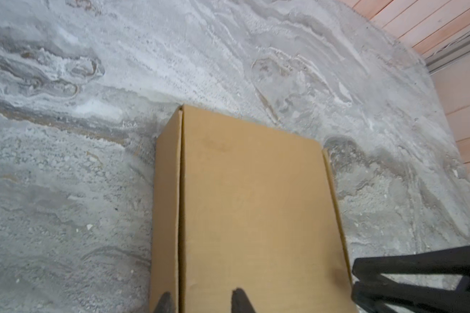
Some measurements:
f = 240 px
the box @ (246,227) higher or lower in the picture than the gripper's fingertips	higher
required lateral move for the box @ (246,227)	right
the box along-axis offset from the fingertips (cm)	6.1
